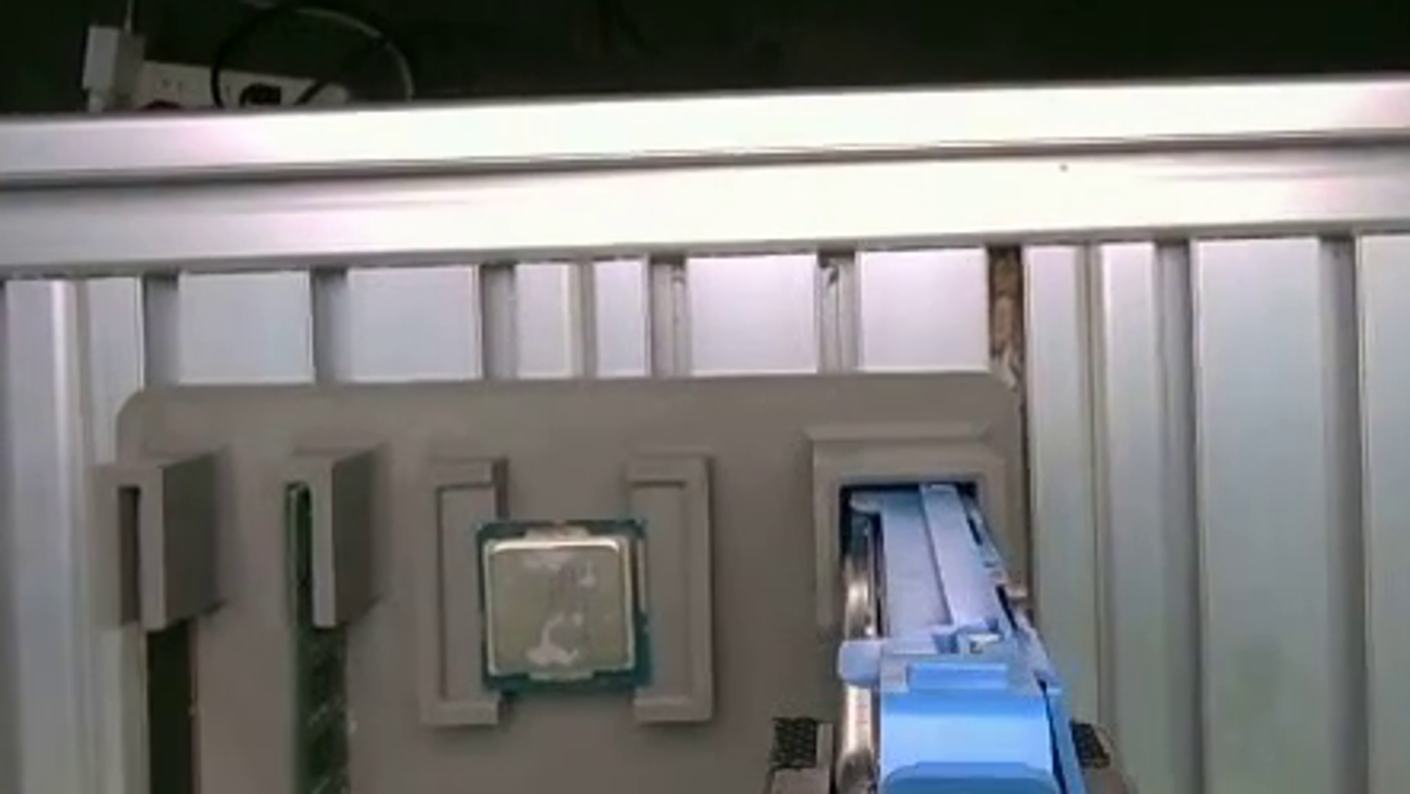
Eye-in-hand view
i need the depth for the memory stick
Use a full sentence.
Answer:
The depth of the memory stick is 26.9 centimeters.
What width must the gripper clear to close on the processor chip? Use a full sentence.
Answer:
Measured across, the processor chip comes to 3.5 centimeters.
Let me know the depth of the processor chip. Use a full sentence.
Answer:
The photo places the processor chip at a depth of 27.6 centimeters.
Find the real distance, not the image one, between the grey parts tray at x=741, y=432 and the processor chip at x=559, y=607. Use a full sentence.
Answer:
The grey parts tray and the processor chip are 5.5 centimeters apart.
